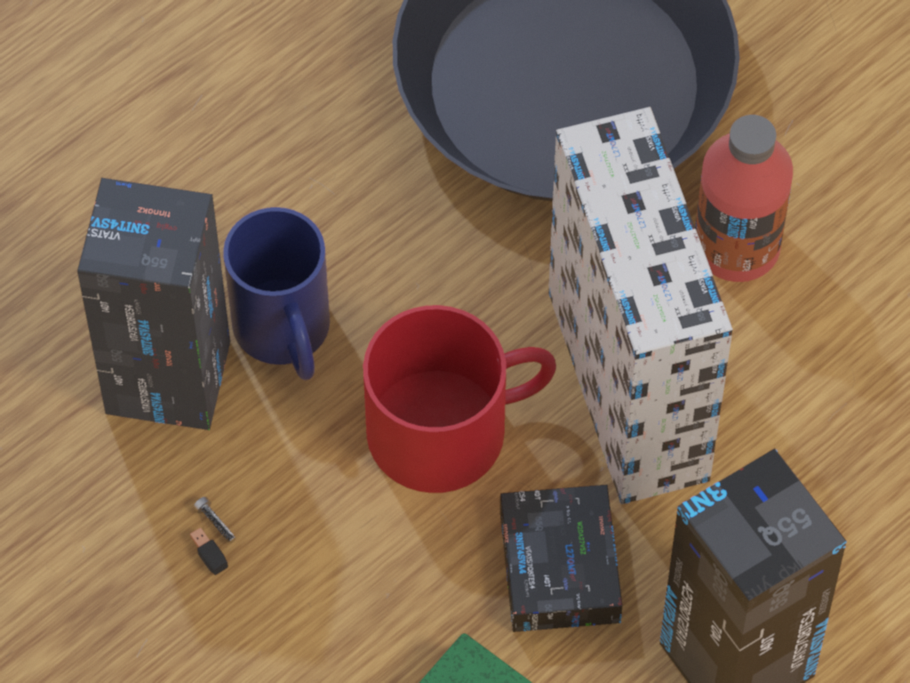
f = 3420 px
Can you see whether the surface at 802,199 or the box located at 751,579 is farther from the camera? The surface at 802,199.
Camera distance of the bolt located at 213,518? Around 2.23m.
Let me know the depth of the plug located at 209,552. Around 2.22m.
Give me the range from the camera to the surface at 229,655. Around 2.20m.
